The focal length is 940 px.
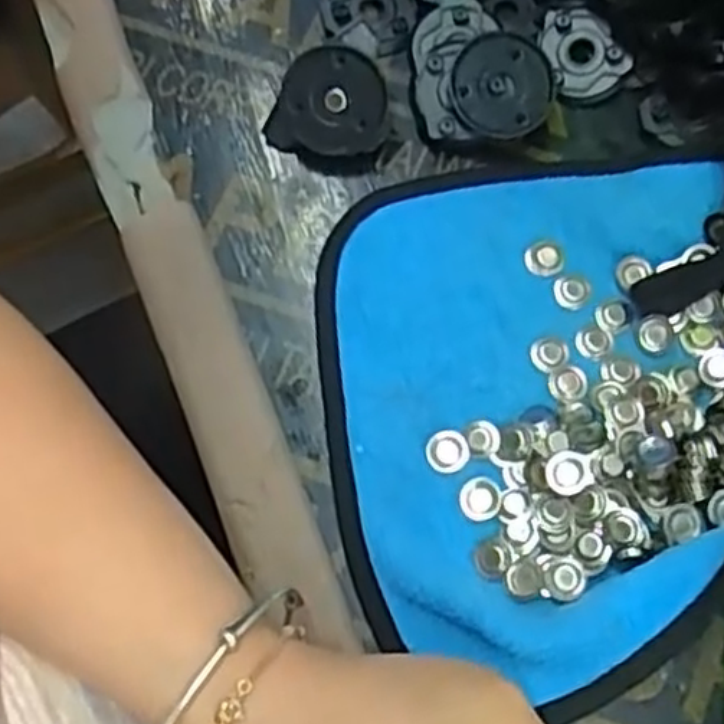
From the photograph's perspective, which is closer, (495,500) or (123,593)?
(123,593)

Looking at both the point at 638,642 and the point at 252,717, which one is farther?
the point at 638,642

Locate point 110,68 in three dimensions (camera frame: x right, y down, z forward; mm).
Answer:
(-105, -123, 399)

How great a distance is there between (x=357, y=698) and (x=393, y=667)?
0.015 meters

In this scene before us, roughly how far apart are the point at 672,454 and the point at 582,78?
16.0 centimetres

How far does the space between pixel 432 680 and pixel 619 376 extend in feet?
0.449

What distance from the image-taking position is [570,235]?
1.187 feet

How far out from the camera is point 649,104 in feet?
1.221

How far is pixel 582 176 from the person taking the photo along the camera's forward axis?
367mm

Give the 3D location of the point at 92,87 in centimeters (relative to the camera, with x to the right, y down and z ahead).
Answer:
(-11.1, -11.5, 39.7)

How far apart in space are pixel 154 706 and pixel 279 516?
0.286ft

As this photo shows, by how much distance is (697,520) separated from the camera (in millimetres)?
323

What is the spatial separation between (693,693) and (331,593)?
0.420 feet

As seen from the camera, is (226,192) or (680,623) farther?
(226,192)

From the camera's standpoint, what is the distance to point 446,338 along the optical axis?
35.8 cm

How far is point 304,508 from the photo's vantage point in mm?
341

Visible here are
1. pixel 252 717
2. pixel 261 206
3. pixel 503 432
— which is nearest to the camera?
pixel 252 717

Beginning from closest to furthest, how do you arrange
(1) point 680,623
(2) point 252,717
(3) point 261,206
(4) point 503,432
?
1. (2) point 252,717
2. (1) point 680,623
3. (4) point 503,432
4. (3) point 261,206

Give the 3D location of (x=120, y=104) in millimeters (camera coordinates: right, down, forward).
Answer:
(-99, -107, 394)

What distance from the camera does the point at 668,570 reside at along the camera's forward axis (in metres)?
0.309

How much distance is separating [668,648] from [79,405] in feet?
0.669

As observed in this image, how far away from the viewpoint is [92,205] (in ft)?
2.748

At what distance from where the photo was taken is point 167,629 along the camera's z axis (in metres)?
0.269
